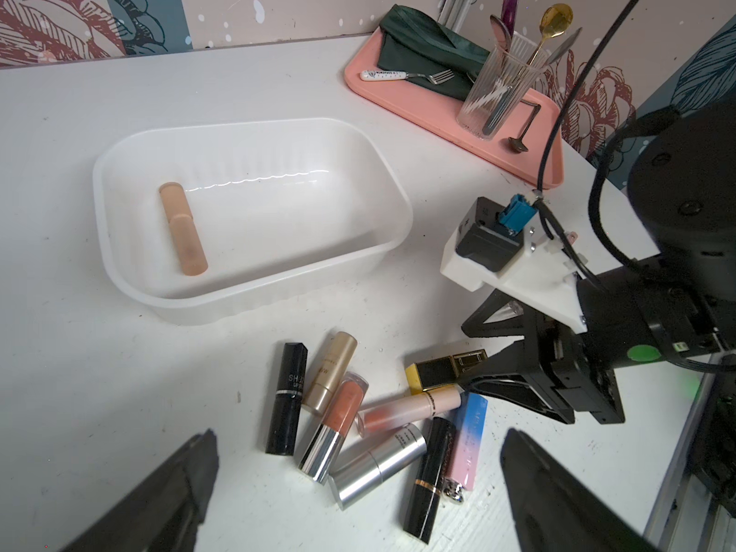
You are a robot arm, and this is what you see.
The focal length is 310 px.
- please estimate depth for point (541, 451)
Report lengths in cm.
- About 8.4 centimetres from the camera.
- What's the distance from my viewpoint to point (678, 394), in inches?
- Approximately 14.7 inches.
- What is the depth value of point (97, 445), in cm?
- I'd say 20.3 centimetres.
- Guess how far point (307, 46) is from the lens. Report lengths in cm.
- 50.4 centimetres.
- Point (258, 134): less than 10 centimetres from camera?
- no
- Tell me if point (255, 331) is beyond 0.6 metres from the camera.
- no
